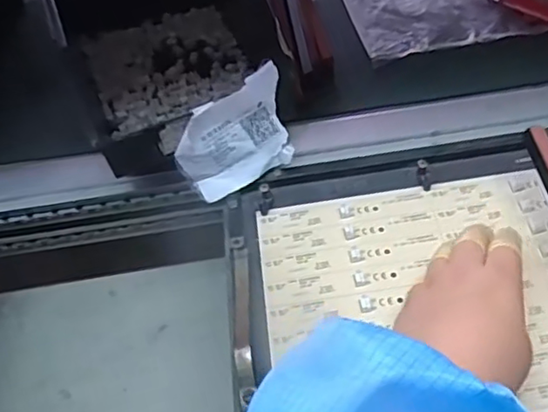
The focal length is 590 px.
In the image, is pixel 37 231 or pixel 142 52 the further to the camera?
pixel 142 52

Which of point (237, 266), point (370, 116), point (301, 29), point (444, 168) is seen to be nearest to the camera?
point (237, 266)

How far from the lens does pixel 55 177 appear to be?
50.2cm

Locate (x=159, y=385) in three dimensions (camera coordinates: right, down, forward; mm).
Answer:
(-94, 148, 493)

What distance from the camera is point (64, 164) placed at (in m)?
0.511

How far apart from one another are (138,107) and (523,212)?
0.326 meters

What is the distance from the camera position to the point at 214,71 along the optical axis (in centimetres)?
53.9

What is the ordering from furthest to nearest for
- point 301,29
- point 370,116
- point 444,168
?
point 301,29, point 370,116, point 444,168

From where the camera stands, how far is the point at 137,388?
493mm

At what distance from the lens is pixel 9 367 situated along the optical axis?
0.519 meters

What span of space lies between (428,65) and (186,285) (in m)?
0.299

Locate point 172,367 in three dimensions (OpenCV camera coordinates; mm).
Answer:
(-84, 136, 501)

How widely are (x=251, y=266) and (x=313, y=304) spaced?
0.171 feet

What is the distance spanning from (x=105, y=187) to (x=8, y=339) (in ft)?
0.582

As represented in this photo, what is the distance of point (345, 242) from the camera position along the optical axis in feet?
1.387

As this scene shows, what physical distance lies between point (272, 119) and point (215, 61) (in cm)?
13.8

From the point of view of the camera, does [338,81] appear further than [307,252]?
Yes

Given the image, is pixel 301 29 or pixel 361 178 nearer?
pixel 361 178

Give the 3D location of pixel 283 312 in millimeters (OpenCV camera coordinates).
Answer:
(7, 71, 395)

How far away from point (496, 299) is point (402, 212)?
140mm

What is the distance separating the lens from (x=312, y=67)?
1.721 ft

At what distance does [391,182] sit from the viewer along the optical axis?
1.493ft

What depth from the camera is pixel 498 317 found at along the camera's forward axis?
0.981 ft
